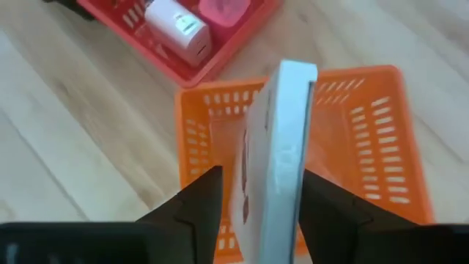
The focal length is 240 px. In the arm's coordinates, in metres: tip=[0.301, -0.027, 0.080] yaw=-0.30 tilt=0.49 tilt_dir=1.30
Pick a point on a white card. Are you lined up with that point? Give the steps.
White card: pixel (275, 147)
Where the gripper would land: (258, 174)
Error right in the picture ≈ 0.003 m
Error up in the picture ≈ 0.010 m
Picture right, in the arm's axes = (cos(yaw), sin(yaw)) = (cos(-0.30), sin(-0.30)) = (0.955, -0.296)
Picture up, in the arm's axes = (-sin(yaw), cos(yaw)) = (0.296, 0.955)
Move = error right * picture right + error up * picture up = 0.003 * (0.955, -0.296) + 0.010 * (0.296, 0.955) = (0.006, 0.009) m
Target = tip + move = (0.301, -0.027) + (0.006, 0.009) = (0.307, -0.018) m
Length of the move = sqrt(0.006^2 + 0.009^2) = 0.011 m
Lined up (within 0.02 m)? 0.011 < 0.02, so yes
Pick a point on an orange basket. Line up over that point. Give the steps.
Orange basket: pixel (366, 139)
Where the gripper would land: (258, 174)
Error right in the picture ≈ 0.094 m
Error up in the picture ≈ 0.026 m
Picture right, in the arm's axes = (cos(yaw), sin(yaw)) = (cos(-0.30), sin(-0.30)) = (0.955, -0.296)
Picture up, in the arm's axes = (-sin(yaw), cos(yaw)) = (0.296, 0.955)
Move = error right * picture right + error up * picture up = 0.094 * (0.955, -0.296) + 0.026 * (0.296, 0.955) = (0.097, -0.003) m
Target = tip + move = (0.301, -0.027) + (0.097, -0.003) = (0.398, -0.030) m
Length of the move = sqrt(0.097^2 + (-0.003)^2) = 0.097 m
Lined up before moving (within 0.02 m)? 0.097 >= 0.02, so no
